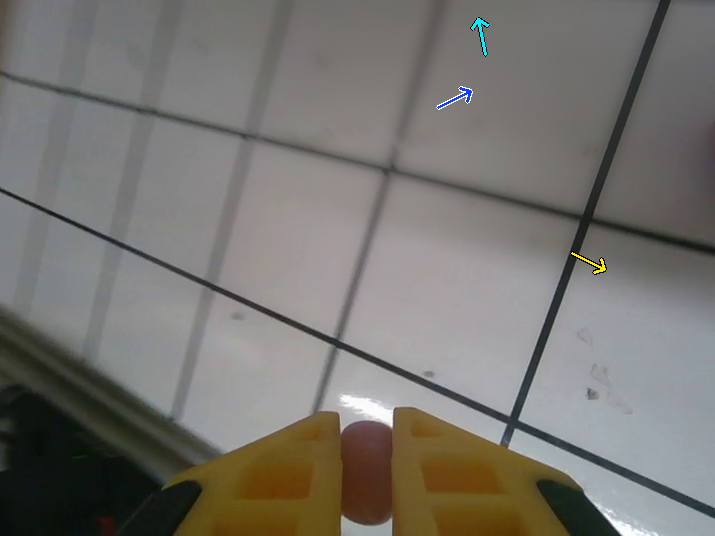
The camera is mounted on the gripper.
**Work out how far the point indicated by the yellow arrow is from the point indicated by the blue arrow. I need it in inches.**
About 4 inches.

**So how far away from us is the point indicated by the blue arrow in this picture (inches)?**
About 9 inches.

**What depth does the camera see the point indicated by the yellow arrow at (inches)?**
About 8 inches.

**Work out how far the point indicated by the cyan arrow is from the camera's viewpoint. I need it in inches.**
About 9 inches.

